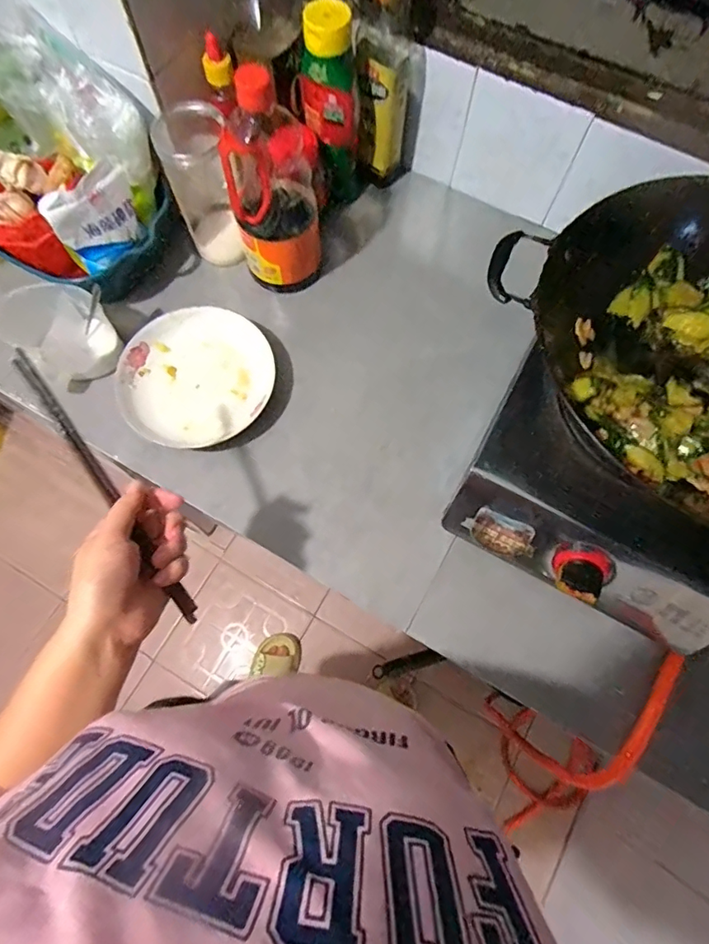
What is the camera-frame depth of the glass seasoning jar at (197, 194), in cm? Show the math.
Opposite edges: (191, 100), (217, 266)
True size parallel to the image plane: about 21.4 cm
Apparent size = sqrt((217 - 191)^2 + (266 - 100)^2) = 168 px
Focal length: about 490 px
Depth = focal length * true size / apparent size = 490 * 21.4 / 168 = 62.4 cm
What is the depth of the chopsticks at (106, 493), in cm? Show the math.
Opposite edges: (14, 354), (195, 622)
True size parallel to the image plane: about 25.9 cm
Apparent size = sqrt((195 - 14)^2 + (622 - 354)^2) = 323 px
Depth = focal length * true size / apparent size = 490 * 25.9 / 323 = 39.3 cm
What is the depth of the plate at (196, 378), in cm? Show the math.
Opposite edges: (115, 378), (275, 378)
True size parallel to the image plane: about 20.3 cm
Apparent size = 275 - 115 = 160 px
Depth = focal length * true size / apparent size = 490 * 20.3 / 160 = 62.2 cm
